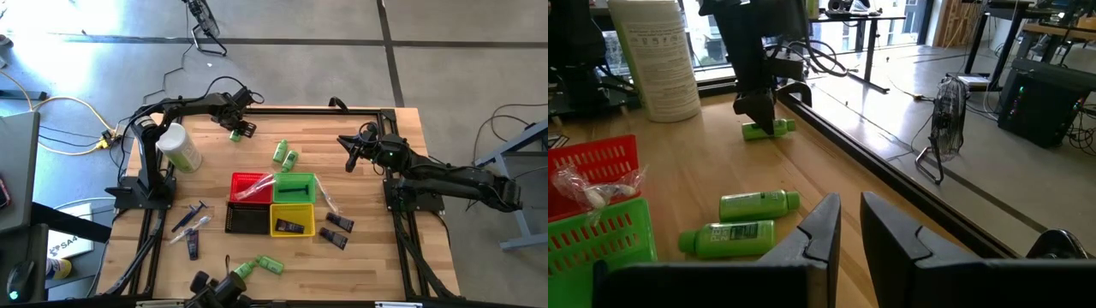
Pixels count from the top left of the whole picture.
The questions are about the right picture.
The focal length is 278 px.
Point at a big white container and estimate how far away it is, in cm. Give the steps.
Location: (656, 56)
Edge pixels: (629, 66), (687, 46)
Apparent span = sqrt((687 - 629)^2 + (66 - 46)^2) = 61 px
True span: about 10.5 cm
Depth = focal length * true span / apparent span = 278 * 10.5 / 61 = 47.9 cm
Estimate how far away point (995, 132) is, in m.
2.44
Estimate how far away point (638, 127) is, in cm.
52.7
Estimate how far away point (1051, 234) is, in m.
0.31
